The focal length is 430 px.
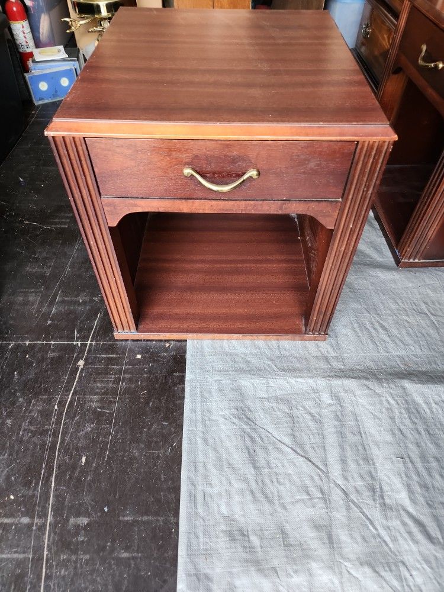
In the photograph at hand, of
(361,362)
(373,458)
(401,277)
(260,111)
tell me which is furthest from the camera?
(401,277)

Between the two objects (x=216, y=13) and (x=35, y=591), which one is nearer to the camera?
(x=35, y=591)

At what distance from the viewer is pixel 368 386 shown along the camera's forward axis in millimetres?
902

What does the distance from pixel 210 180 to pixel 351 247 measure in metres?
0.29

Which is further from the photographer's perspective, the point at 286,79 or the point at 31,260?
the point at 31,260

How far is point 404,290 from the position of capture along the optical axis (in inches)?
43.1

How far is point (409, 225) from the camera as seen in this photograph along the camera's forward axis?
1.09 m

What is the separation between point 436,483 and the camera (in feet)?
2.54

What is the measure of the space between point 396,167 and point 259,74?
2.74 feet

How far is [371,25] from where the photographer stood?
56.9 inches

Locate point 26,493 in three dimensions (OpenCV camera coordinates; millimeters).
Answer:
(-340, 344, 756)

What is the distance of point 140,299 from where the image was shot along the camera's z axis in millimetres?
1012

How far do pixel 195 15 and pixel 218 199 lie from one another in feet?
1.67

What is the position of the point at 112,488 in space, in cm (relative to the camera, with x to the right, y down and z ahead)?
(-19, 34, 76)

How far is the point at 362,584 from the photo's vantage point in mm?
666

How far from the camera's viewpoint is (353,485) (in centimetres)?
77

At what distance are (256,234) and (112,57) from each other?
543 mm

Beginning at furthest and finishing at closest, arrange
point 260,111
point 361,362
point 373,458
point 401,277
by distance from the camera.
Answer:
1. point 401,277
2. point 361,362
3. point 373,458
4. point 260,111

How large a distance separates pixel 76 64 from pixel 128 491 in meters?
1.60

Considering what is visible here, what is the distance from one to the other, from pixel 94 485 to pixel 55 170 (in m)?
1.07

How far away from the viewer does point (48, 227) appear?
1249 mm

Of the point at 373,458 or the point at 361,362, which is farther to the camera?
the point at 361,362

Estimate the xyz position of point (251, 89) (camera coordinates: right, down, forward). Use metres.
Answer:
(0.05, -0.33, 0.68)
